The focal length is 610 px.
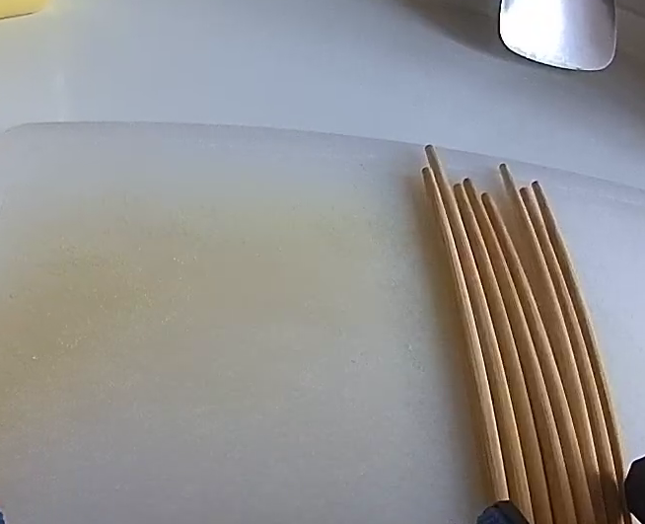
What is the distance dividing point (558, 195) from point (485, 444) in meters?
0.145

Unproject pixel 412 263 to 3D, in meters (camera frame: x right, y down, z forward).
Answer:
(0.032, 0.000, 0.216)

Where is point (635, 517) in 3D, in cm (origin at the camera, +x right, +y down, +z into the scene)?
(9.7, 7.2, 15.2)

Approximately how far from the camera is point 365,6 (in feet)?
1.294

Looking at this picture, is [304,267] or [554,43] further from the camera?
[554,43]

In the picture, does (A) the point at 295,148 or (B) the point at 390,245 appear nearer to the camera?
(B) the point at 390,245

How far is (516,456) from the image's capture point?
0.165m

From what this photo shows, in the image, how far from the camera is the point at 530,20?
1.201ft

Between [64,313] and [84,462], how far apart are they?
51 mm

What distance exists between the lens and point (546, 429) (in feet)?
0.567

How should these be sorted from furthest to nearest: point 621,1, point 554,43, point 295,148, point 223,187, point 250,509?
point 621,1, point 554,43, point 295,148, point 223,187, point 250,509

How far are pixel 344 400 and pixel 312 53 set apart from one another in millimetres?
223

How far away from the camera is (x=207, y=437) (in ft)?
0.514

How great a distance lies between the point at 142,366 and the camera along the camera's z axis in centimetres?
16.7

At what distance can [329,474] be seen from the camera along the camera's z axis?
157 mm

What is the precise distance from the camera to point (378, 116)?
29.5cm

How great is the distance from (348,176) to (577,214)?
110 millimetres

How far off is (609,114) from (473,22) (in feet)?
0.396

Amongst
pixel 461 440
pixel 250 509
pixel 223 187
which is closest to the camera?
pixel 250 509

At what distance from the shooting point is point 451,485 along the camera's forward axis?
16.2cm

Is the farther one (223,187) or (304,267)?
(223,187)

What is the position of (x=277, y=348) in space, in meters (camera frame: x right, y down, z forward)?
(-0.013, 0.026, 0.181)

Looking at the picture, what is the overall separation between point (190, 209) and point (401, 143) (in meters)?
0.104
